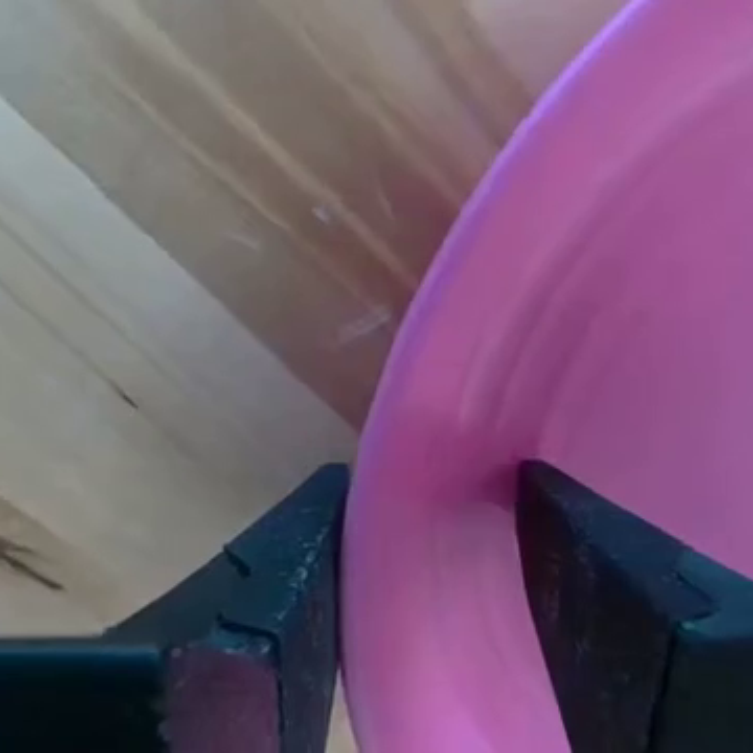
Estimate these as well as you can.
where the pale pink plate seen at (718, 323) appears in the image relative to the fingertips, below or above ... above
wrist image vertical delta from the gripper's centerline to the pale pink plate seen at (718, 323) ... up by 2.6 centimeters
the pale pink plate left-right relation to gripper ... right
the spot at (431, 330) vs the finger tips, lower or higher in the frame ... higher
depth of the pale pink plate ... 11.0 centimeters
